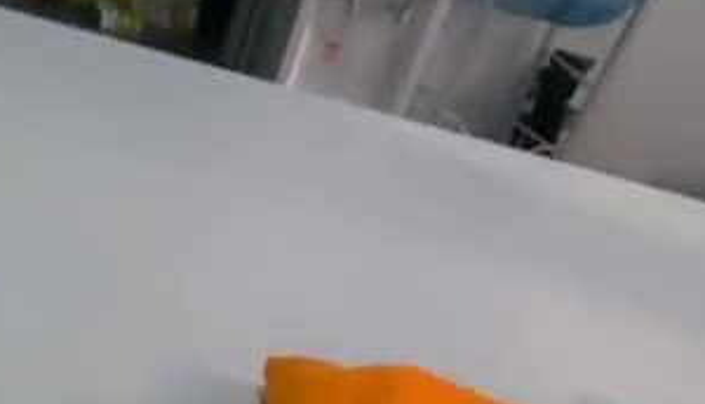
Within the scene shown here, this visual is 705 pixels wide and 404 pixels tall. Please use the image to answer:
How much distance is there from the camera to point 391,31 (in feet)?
5.266

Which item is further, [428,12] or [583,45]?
[583,45]

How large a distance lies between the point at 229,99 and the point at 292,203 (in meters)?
0.135

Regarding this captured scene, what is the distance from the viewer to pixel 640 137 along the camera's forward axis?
2.311m

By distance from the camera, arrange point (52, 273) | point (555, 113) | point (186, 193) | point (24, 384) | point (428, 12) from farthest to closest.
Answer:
point (555, 113) > point (428, 12) > point (186, 193) > point (52, 273) > point (24, 384)

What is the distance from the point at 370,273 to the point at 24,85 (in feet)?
0.772

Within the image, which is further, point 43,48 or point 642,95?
point 642,95

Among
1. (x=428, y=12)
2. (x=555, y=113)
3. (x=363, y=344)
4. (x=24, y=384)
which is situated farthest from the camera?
(x=555, y=113)

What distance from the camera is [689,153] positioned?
237.7 cm

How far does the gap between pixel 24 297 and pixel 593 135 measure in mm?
2141

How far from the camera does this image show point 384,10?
5.167 ft

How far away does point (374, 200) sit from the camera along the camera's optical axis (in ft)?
1.634

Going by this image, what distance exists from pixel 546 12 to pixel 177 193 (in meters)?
1.403

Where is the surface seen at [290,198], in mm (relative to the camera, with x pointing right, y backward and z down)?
(-37, -454, -1)

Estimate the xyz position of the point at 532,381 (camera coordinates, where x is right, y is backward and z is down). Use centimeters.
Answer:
(8.7, -38.5, 8.8)

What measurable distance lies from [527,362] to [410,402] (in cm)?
11.4

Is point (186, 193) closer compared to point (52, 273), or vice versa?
point (52, 273)

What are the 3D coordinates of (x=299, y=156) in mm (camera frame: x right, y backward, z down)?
(-36, -512, -29)

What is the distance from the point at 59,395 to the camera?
259 millimetres

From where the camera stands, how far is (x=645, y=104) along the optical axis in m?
2.253

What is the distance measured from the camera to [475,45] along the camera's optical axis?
203.4 cm

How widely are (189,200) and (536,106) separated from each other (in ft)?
5.701

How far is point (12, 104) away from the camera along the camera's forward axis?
428 millimetres
